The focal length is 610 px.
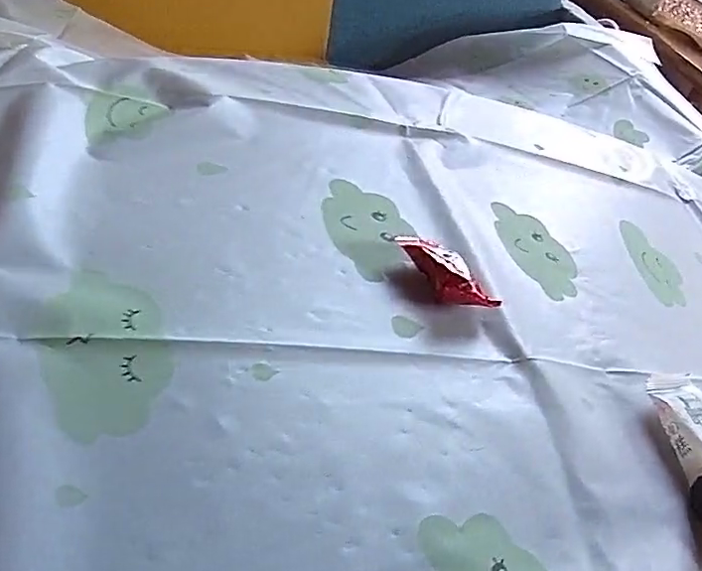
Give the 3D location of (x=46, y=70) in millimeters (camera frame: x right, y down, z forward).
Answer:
(-153, -128, 292)

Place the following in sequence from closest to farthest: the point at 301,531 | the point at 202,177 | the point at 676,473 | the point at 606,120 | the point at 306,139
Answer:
the point at 301,531, the point at 676,473, the point at 202,177, the point at 306,139, the point at 606,120

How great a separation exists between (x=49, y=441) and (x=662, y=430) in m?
0.244

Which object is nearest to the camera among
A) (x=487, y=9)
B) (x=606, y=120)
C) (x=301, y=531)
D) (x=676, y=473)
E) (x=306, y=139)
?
(x=301, y=531)

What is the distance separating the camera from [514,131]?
401 mm

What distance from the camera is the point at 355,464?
0.180m

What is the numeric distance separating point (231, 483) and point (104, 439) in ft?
0.128

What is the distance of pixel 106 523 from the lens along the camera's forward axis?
14.1 centimetres

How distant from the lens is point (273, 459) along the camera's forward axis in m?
0.172

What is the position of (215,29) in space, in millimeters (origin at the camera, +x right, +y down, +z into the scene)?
(-164, -378, 817)

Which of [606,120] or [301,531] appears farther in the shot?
[606,120]

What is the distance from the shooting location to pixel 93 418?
0.163 metres

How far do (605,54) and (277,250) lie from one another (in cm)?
76.8

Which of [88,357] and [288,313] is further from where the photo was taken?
[288,313]

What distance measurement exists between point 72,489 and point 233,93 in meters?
0.239

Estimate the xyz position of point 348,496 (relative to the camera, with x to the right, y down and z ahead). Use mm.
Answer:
(0, 61, 171)

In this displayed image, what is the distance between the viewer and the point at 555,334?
0.260 metres

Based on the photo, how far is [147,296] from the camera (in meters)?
0.204

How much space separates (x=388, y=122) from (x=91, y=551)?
0.284 m

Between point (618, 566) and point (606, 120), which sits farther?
point (606, 120)

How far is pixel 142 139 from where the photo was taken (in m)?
0.276

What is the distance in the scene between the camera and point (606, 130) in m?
0.703

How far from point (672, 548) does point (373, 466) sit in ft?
0.420
